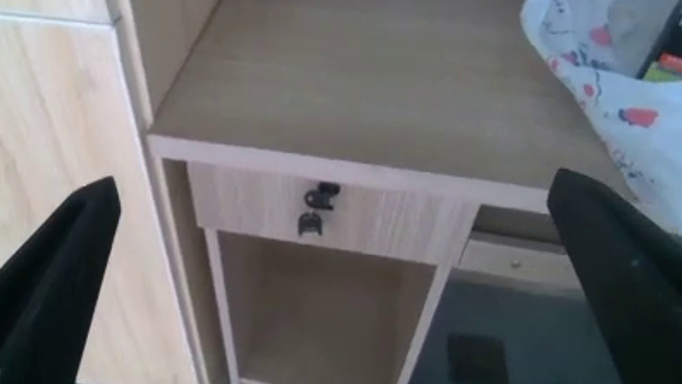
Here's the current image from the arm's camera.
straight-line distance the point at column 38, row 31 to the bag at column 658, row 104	0.481 m
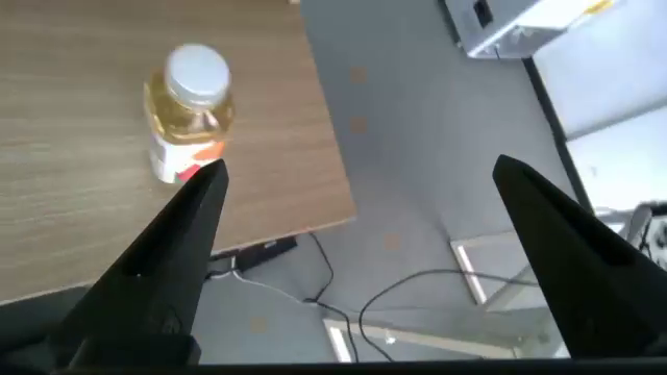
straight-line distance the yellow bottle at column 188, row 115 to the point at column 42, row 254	0.205 m
